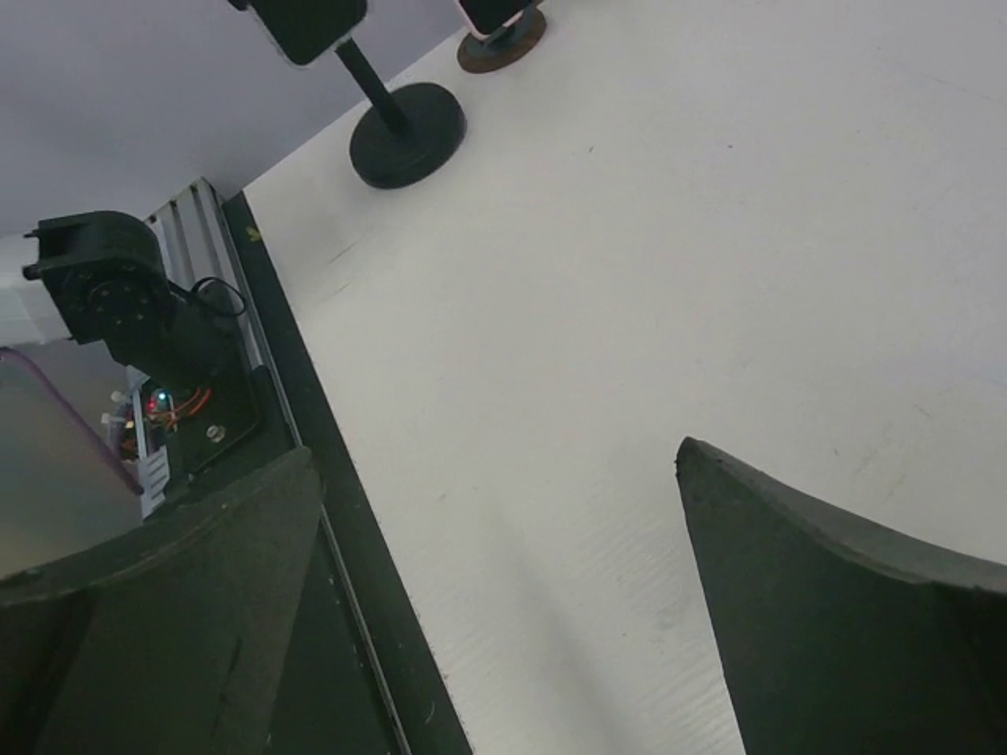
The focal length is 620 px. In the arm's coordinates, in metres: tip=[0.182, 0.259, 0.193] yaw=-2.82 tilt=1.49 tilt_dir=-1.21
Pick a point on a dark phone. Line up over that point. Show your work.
Dark phone: at (306, 27)
Spot straight below the gripper: (646, 622)
Offset right in the picture ≈ -0.146 m
Offset up in the picture ≈ 0.351 m
Picture right, in the arm's axes = (cos(yaw), sin(yaw)) = (cos(-2.82), sin(-2.82)) = (-0.949, -0.316)
Picture up, in the arm's axes = (-sin(yaw), cos(yaw)) = (0.316, -0.949)
Move = offset right × picture right + offset up × picture up = -0.146 × (-0.949, -0.316) + 0.351 × (0.316, -0.949) = (0.249, -0.287) m
New position = tip + move = (0.182, 0.259) + (0.249, -0.287) = (0.431, -0.028) m
Length of the move = √(0.249² + (-0.287)²) = 0.380 m
Lined up to begin with (within 0.02 m)? 0.380 ≥ 0.02, so no
